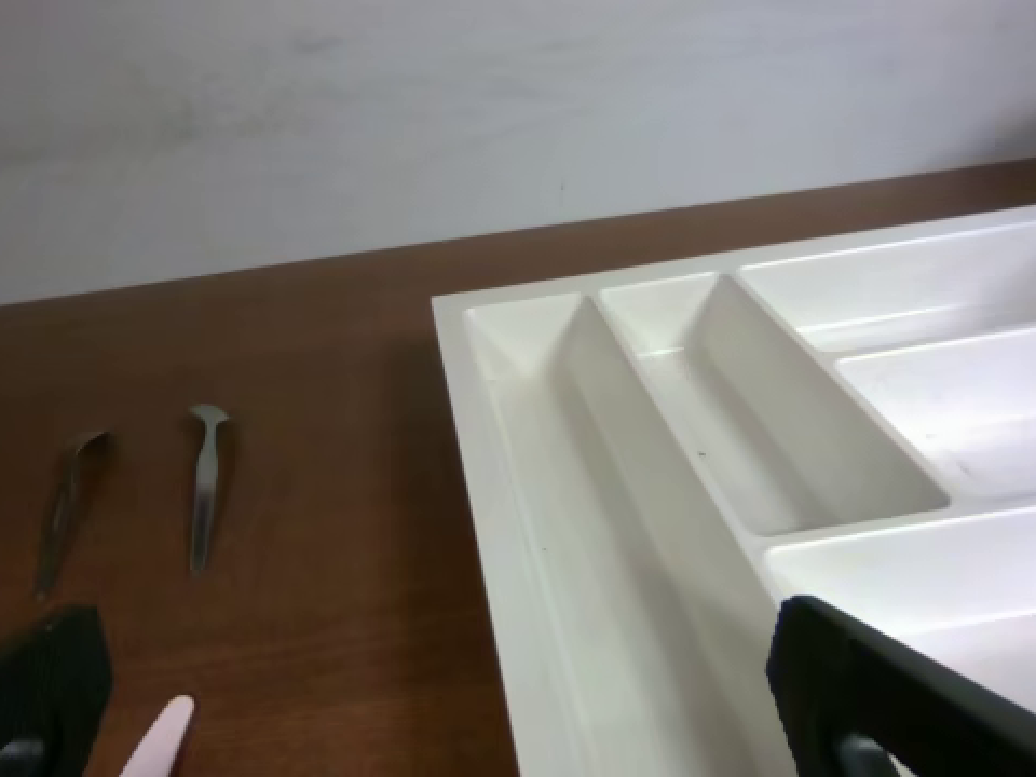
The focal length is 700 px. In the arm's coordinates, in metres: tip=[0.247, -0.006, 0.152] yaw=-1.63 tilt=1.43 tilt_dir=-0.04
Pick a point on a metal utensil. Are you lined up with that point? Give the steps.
Metal utensil: pixel (206, 493)
Going straight down, the gripper lands: below the image
Gap right in the image ≈ -0.145 m
Gap up in the image ≈ 0.215 m
Image right, in the arm's axes = (cos(yaw), sin(yaw)) = (cos(-1.63), sin(-1.63)) = (-0.059, -0.998)
Image up, in the arm's axes = (-sin(yaw), cos(yaw)) = (0.998, -0.059)
Move = gap right · image right + gap up · image up = -0.145 · (-0.059, -0.998) + 0.215 · (0.998, -0.059) = (0.223, 0.132) m
New position = tip + move = (0.247, -0.006) + (0.223, 0.132) = (0.470, 0.126) m
Distance to move = √(0.223² + 0.132²) = 0.259 m
Lined up (within 0.02 m)? 0.259 ≥ 0.02, so no
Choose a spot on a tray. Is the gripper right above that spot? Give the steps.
Tray: pixel (819, 417)
Going straight down, the gripper lands: below the image
Gap right in the image ≈ 0.165 m
Gap up in the image ≈ 0.211 m
Image right, in the arm's axes = (cos(yaw), sin(yaw)) = (cos(-1.63), sin(-1.63)) = (-0.059, -0.998)
Image up, in the arm's axes = (-sin(yaw), cos(yaw)) = (0.998, -0.059)
Move = gap right · image right + gap up · image up = 0.165 · (-0.059, -0.998) + 0.211 · (0.998, -0.059) = (0.201, -0.177) m
New position = tip + move = (0.247, -0.006) + (0.201, -0.177) = (0.448, -0.183) m
Distance to move = √(0.201² + (-0.177)²) = 0.268 m
Lined up (within 0.02 m)? 0.268 ≥ 0.02, so no
